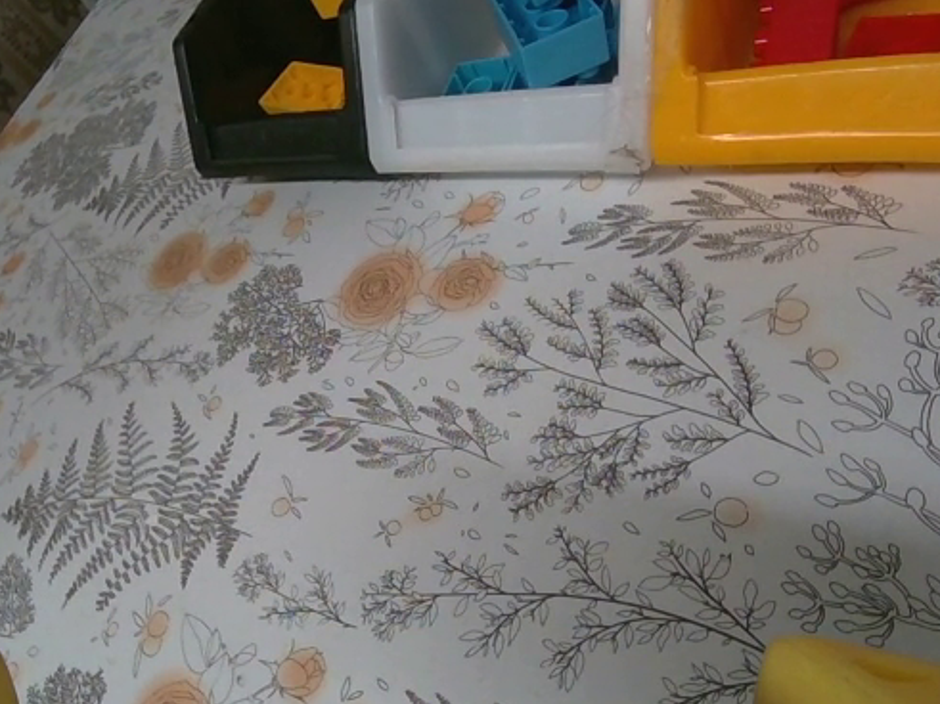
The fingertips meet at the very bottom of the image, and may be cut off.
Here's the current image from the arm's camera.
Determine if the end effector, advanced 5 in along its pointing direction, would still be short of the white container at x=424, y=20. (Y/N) Y
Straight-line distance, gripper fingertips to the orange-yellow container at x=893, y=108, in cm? About 22.3 cm straight-line.
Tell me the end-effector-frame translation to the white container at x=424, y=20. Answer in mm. Move 21 mm right, 82 mm up and 285 mm forward.
